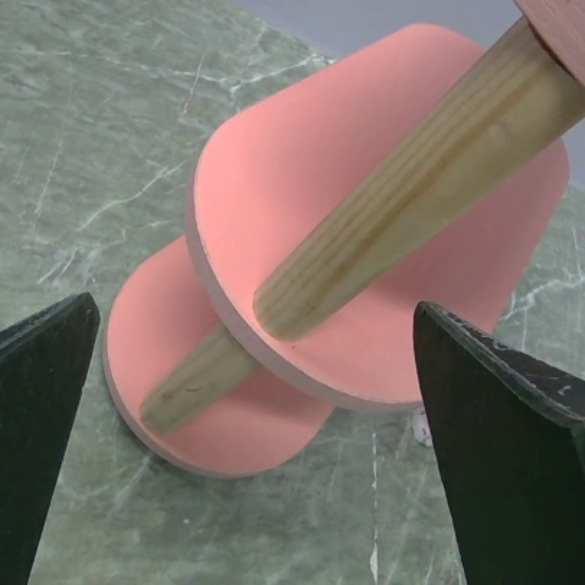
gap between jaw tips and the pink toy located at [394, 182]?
60 mm
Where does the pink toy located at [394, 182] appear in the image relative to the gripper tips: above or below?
above
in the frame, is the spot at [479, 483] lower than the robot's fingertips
yes
